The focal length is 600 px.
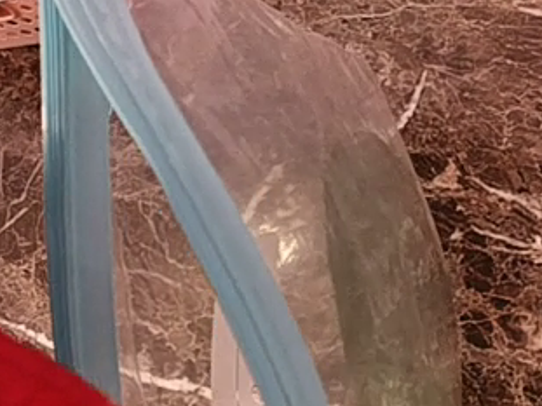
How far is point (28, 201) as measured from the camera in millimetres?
380

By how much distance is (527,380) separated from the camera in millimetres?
245

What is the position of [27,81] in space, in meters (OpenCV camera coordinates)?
(-0.182, -0.092, 0.416)

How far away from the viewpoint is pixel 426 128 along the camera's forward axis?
297 millimetres

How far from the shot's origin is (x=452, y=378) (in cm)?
25.3

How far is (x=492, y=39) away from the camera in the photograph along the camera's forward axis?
29.9 cm

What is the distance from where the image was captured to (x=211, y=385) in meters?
0.274

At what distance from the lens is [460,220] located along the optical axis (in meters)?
0.278

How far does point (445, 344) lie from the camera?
25.5 cm

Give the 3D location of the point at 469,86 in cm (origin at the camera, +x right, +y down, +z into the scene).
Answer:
(10.2, -6.2, 29.5)

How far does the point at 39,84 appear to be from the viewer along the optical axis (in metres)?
0.410
